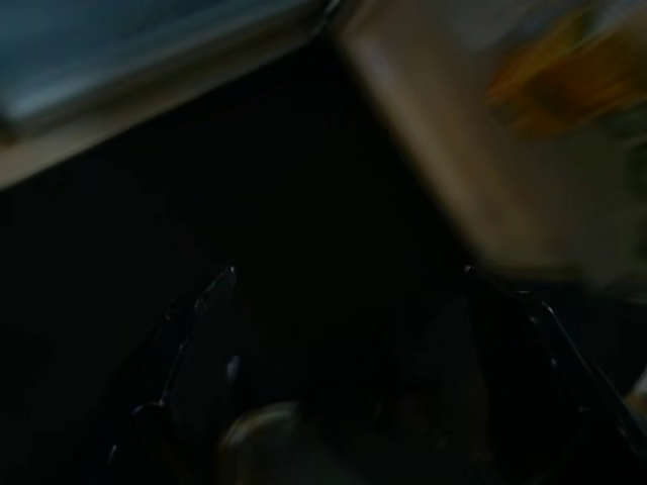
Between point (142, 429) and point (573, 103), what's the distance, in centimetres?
The distance separating point (142, 429) and point (573, 103) is roughly 38 cm.
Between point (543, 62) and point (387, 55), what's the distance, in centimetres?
The distance separating point (543, 62) and point (387, 55) is roughly 26 cm.
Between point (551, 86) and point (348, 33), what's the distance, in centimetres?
The distance separating point (551, 86) and point (348, 33) is roughly 32 cm.
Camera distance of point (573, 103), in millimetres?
From where the picture was taken, point (573, 103) is about 332 mm away.
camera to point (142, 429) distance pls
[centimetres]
In this image, the depth of point (142, 429) is roughly 6 cm.
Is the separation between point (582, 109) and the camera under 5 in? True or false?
false
